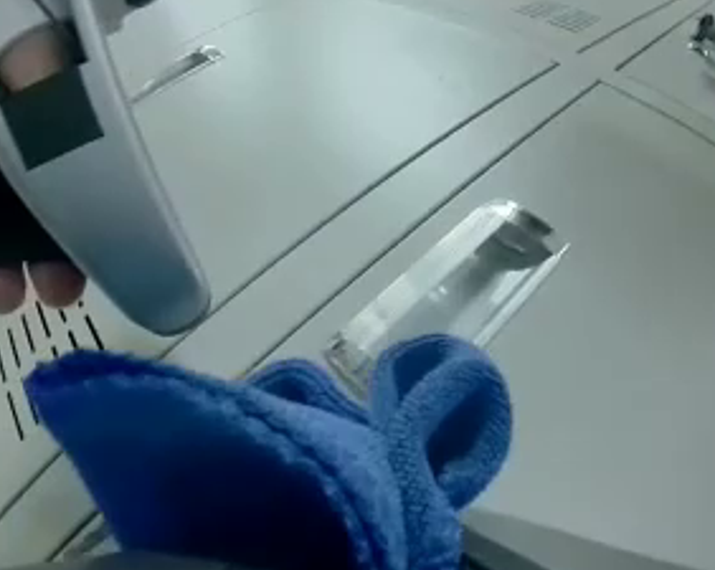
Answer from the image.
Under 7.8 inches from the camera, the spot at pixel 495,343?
Yes.
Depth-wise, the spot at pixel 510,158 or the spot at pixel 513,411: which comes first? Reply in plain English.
The spot at pixel 513,411 is closer to the camera.
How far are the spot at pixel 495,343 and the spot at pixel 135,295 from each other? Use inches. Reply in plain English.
Somewhere around 4.7 inches.
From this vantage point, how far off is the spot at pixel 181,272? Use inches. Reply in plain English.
It's about 4.1 inches away.
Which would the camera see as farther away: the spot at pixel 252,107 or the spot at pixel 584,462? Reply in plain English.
My answer is the spot at pixel 252,107.
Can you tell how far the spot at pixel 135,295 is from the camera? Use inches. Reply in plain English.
Roughly 4.0 inches from the viewpoint.
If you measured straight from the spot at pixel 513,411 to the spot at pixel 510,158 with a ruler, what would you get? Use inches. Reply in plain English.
It comes to 5.0 inches.
